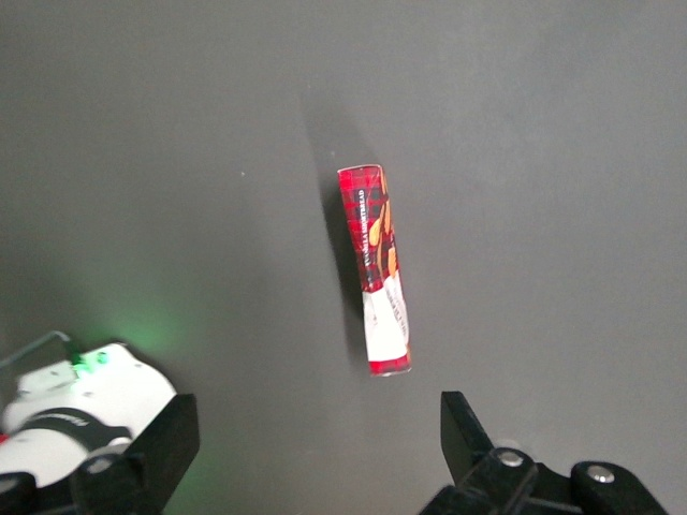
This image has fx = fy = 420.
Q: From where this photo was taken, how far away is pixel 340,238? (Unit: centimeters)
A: About 51.3 cm from the camera.
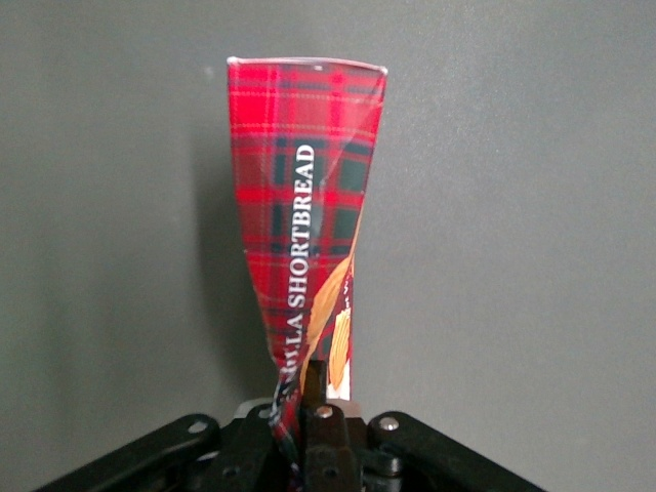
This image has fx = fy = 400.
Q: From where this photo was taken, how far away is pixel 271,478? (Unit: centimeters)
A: About 9.6 cm from the camera.
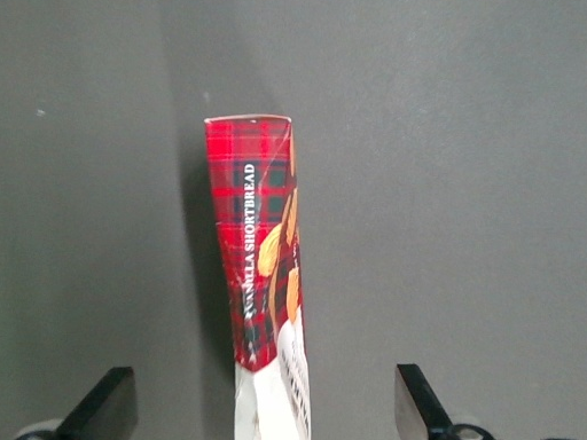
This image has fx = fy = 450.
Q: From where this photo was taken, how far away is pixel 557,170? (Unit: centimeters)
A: About 32.2 cm from the camera.
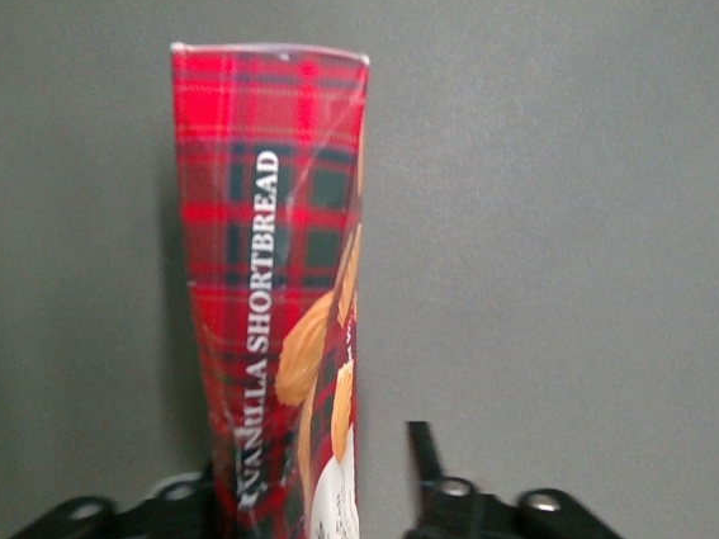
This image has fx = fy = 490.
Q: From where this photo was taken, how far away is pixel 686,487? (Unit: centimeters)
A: About 23.3 cm from the camera.
